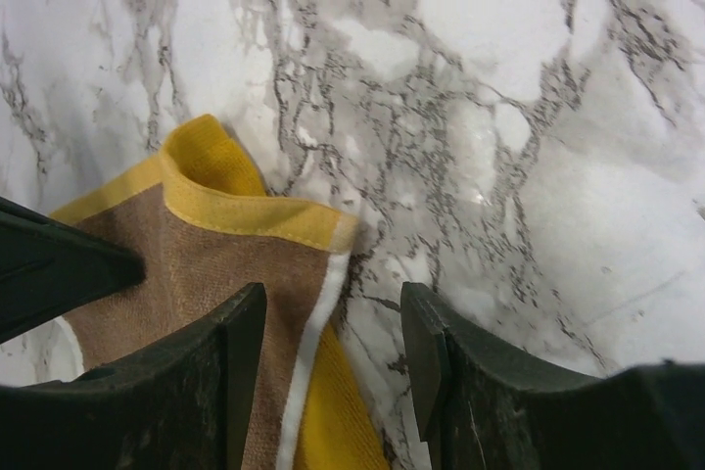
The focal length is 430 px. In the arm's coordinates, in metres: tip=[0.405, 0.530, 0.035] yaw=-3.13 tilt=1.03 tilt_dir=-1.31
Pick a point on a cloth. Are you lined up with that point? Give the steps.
Cloth: at (219, 237)
Going straight down, the gripper lands at: (342, 289)
Error right in the image ~ -0.046 m
Error up in the image ~ 0.021 m
Image right, in the arm's axes = (cos(yaw), sin(yaw)) = (cos(-3.13), sin(-3.13)) = (-1.000, -0.012)
Image up, in the arm's axes = (-sin(yaw), cos(yaw)) = (0.012, -1.000)
Move = error right * image right + error up * image up = -0.046 * (-1.000, -0.012) + 0.021 * (0.012, -1.000) = (0.046, -0.020) m
New position = tip + move = (0.405, 0.530) + (0.046, -0.020) = (0.451, 0.510) m
Distance to move = sqrt(0.046**2 + (-0.020)**2) = 0.050 m
Lined up (within 0.02 m)? 0.050 >= 0.02, so no
